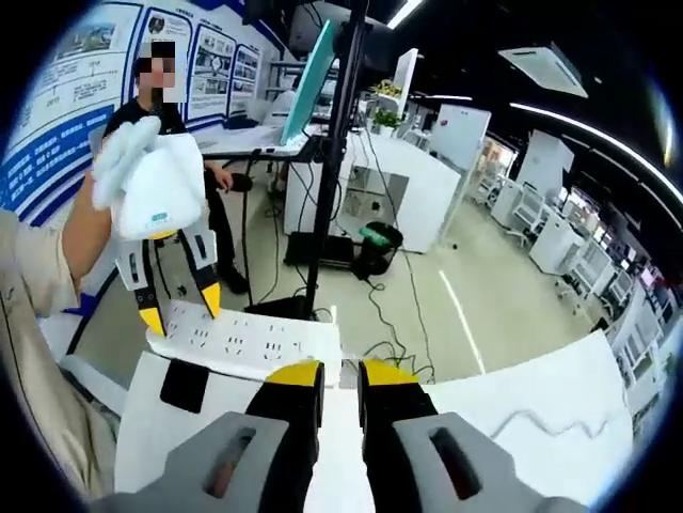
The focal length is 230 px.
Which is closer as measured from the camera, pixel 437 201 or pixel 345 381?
pixel 345 381

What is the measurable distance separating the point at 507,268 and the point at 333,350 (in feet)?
8.568

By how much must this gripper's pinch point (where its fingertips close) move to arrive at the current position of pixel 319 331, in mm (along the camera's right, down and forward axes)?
(-35, 25, 115)

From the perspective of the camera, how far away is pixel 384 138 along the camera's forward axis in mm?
2084

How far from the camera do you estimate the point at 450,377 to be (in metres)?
0.971

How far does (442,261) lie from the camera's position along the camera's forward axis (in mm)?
1850

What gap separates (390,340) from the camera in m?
1.129

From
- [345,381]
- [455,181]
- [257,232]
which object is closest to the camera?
[345,381]

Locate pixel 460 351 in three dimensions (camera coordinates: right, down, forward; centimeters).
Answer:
(70.9, 54.2, 112.1)

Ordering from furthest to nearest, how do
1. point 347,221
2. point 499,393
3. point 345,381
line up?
point 347,221 > point 345,381 > point 499,393

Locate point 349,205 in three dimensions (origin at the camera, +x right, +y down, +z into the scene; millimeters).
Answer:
(85, -537, 2199)

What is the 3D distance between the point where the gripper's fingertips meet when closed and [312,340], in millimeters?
116

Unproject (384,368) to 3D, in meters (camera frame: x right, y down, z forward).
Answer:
(0.019, 0.046, 0.086)

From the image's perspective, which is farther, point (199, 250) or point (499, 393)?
point (499, 393)

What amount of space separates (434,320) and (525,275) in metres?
1.795

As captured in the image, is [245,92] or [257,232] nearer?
[257,232]

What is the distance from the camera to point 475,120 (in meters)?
1.410

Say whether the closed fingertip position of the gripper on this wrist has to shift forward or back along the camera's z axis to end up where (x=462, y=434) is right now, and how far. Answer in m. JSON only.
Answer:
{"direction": "back", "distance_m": 0.089}

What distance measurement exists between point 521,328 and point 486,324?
460 mm

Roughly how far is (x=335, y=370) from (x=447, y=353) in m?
1.163

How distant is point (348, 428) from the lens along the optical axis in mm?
170

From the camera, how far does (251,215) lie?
6.081 ft

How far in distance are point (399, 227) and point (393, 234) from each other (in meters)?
0.256

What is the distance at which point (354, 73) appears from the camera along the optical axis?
40.7 cm

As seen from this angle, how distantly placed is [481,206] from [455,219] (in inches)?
66.08

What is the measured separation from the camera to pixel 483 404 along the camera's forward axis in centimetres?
19.5

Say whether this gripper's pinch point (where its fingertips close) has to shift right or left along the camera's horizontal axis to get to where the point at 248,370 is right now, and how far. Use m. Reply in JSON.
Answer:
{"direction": "left", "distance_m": 0.102}
